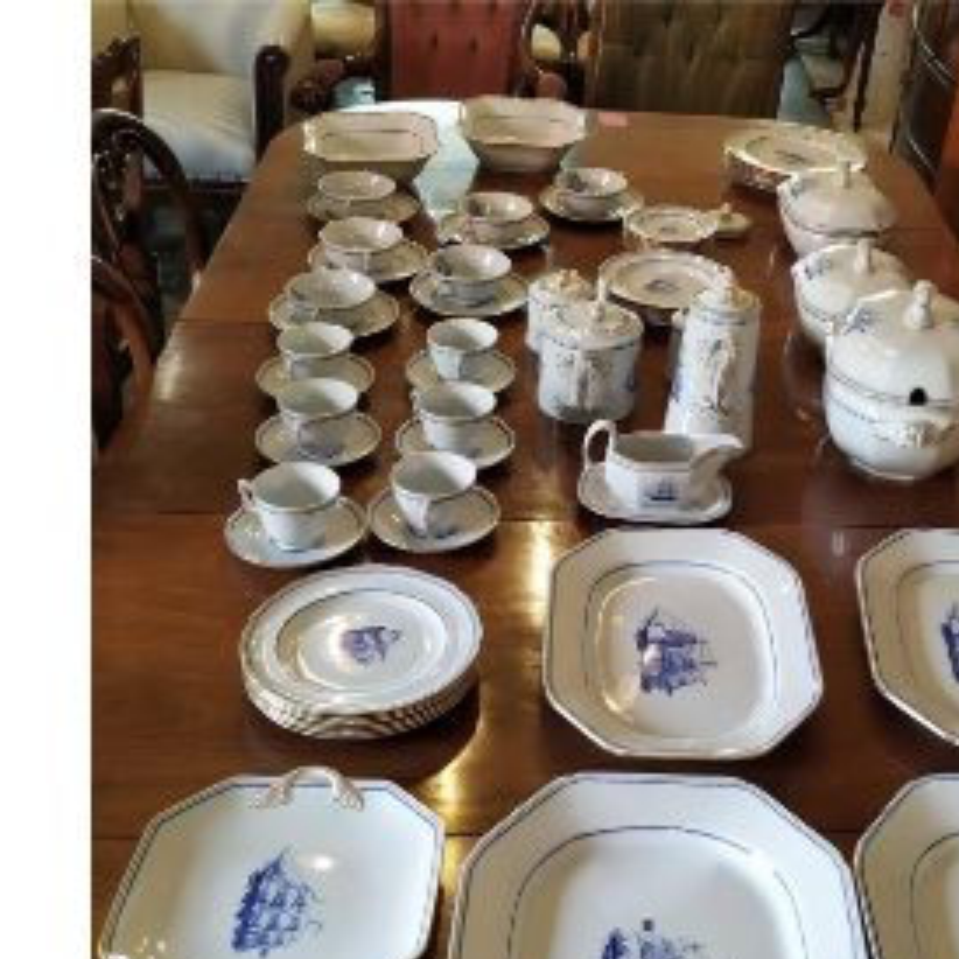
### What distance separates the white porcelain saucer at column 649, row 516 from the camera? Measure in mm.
1913 millimetres

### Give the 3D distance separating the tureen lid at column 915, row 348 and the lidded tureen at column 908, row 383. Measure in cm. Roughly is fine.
4 centimetres

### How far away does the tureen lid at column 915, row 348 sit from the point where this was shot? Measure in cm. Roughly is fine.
194 centimetres

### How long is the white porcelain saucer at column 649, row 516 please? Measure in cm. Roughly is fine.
16 centimetres

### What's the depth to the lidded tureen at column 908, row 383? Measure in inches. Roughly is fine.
76 inches

